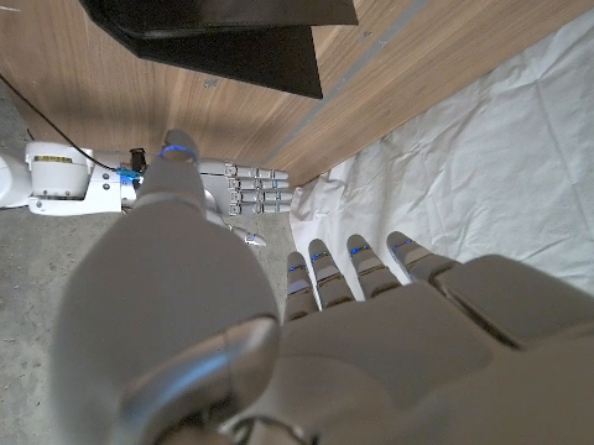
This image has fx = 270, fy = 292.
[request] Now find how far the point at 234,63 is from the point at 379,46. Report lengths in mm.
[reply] 284 mm.
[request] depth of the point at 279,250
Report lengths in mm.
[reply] 995 mm.
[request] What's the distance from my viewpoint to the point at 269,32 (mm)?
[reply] 262 mm.
